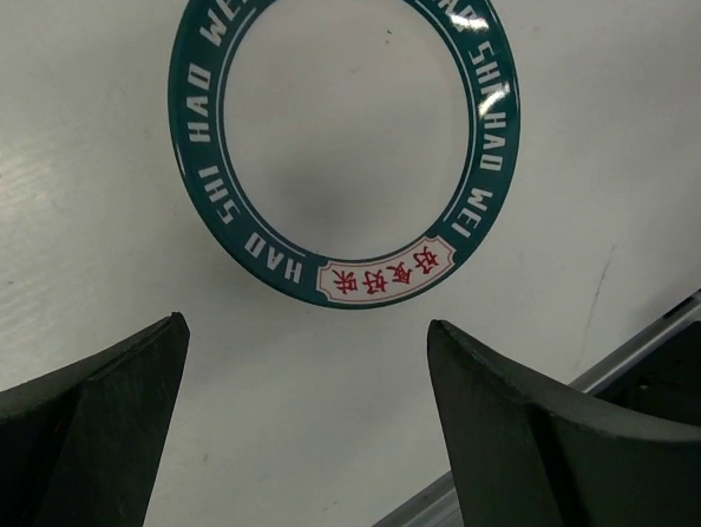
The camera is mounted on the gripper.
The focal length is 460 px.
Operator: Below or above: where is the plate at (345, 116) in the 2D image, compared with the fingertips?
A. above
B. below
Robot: A
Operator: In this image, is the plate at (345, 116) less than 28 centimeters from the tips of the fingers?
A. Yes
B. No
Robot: A
